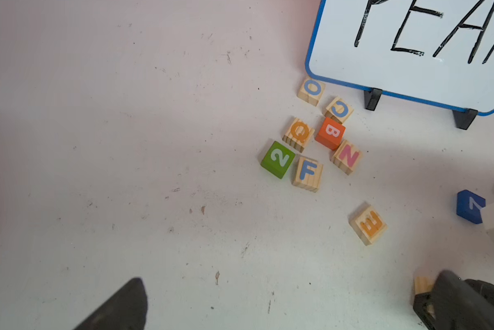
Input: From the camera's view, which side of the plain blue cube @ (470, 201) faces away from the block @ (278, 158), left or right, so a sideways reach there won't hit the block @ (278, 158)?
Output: Right.
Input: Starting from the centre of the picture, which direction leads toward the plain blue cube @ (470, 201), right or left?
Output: Right.
